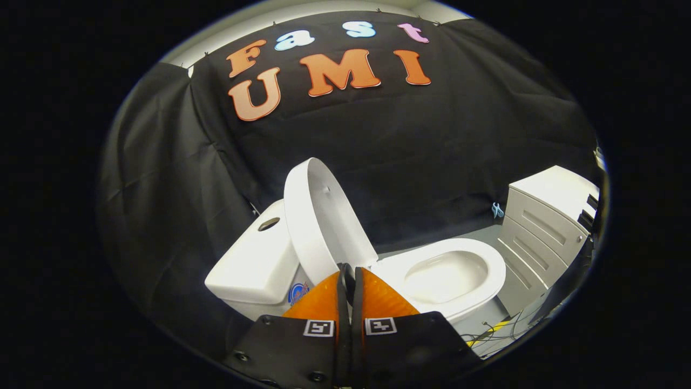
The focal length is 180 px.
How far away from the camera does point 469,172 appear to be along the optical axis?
0.916 m

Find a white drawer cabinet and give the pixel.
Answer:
(545, 221)

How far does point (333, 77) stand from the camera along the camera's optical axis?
0.678m

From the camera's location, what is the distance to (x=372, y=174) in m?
0.926

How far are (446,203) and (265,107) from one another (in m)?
1.249

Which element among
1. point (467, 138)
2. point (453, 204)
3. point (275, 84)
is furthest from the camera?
point (453, 204)

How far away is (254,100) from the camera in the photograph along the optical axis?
71.3 cm

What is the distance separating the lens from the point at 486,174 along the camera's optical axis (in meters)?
0.915

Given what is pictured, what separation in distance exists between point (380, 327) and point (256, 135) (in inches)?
41.67

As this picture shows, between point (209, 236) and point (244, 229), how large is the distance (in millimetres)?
240

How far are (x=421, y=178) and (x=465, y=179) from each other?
32.0 cm

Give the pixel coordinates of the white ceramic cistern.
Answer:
(259, 259)

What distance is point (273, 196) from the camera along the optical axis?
1044 millimetres

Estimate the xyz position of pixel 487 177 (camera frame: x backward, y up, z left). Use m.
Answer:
(-0.925, 0.188, -0.931)

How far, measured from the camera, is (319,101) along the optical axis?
0.740 metres

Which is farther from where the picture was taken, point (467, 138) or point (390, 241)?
point (390, 241)

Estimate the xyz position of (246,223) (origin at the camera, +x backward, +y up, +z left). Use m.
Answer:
(-0.936, -0.155, 0.628)

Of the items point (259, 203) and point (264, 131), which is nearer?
point (264, 131)

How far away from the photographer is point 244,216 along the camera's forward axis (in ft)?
3.032
